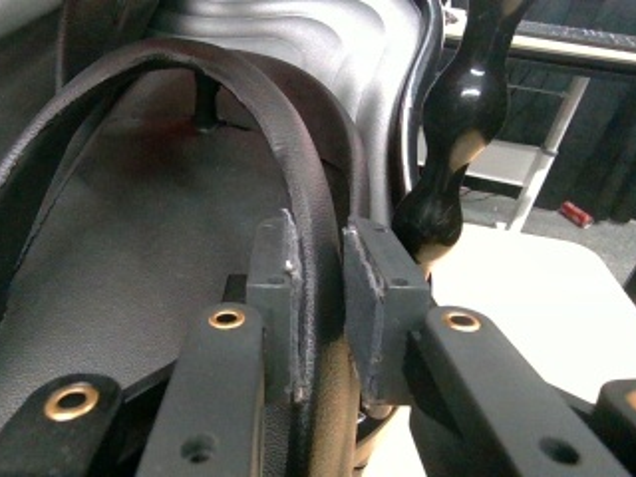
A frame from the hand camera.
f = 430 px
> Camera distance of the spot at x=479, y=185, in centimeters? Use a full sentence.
From the lens, the spot at x=479, y=185 is about 166.5 centimeters away.
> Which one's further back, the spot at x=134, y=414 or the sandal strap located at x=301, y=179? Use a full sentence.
Of the pair the spot at x=134, y=414 and the sandal strap located at x=301, y=179, the one farther out is the sandal strap located at x=301, y=179.
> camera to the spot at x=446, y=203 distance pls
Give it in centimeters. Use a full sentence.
Seen from the camera, the spot at x=446, y=203 lies at a depth of 9.9 centimeters.
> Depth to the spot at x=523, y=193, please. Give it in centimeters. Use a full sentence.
Measured from the camera, the spot at x=523, y=193 is 163.2 centimeters away.
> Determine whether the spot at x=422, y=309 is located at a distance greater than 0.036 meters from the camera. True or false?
True.
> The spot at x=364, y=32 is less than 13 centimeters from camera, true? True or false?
False.
